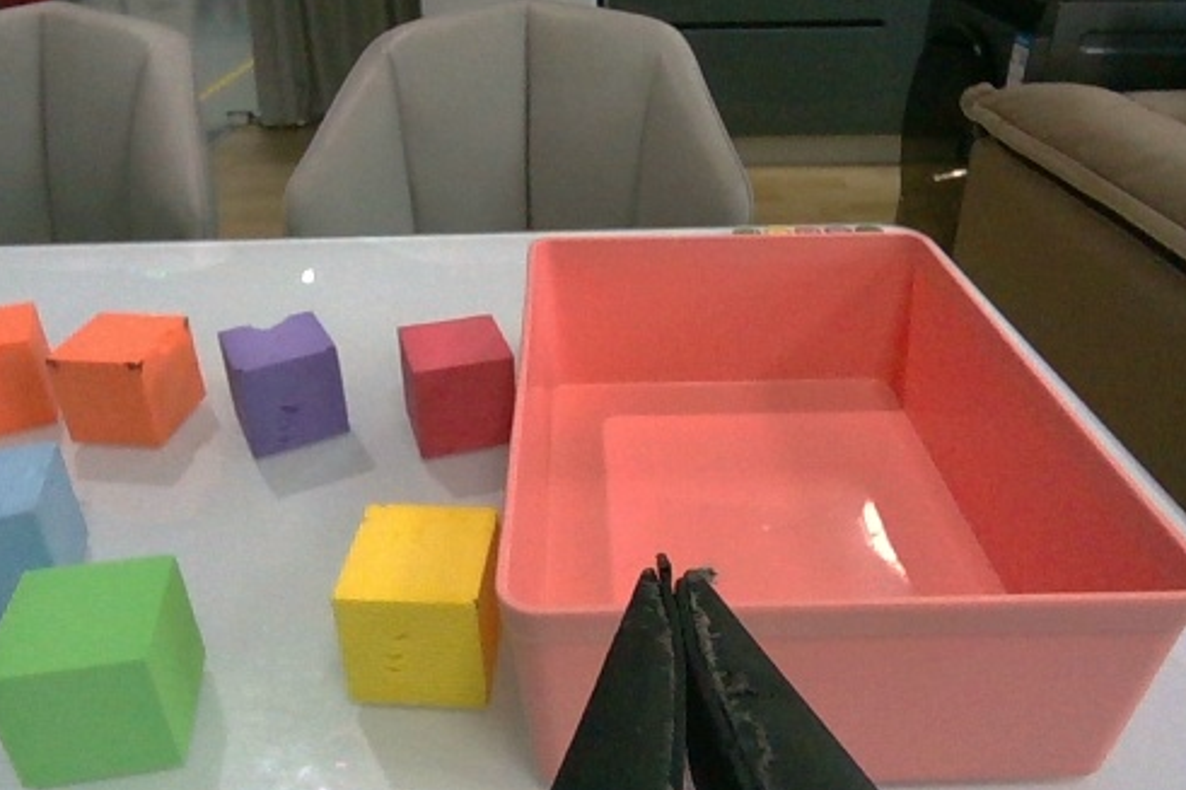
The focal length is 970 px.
required jaw opening for the purple cube @ (283, 368): 6 cm
